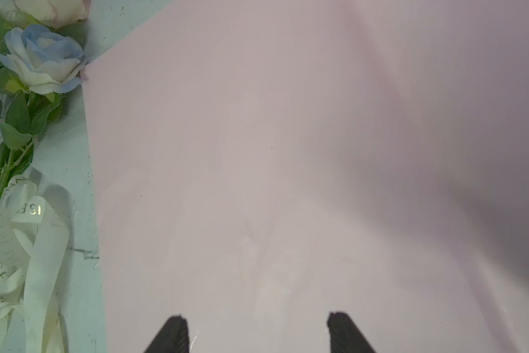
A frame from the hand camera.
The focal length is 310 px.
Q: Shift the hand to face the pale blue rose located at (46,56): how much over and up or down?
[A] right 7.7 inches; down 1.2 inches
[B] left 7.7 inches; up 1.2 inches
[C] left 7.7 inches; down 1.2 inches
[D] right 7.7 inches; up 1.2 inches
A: B
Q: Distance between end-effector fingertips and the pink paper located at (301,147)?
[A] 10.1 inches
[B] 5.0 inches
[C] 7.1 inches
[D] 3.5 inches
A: B
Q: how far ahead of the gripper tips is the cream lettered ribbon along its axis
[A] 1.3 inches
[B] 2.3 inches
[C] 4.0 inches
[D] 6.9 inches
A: D
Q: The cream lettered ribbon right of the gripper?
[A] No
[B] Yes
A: A
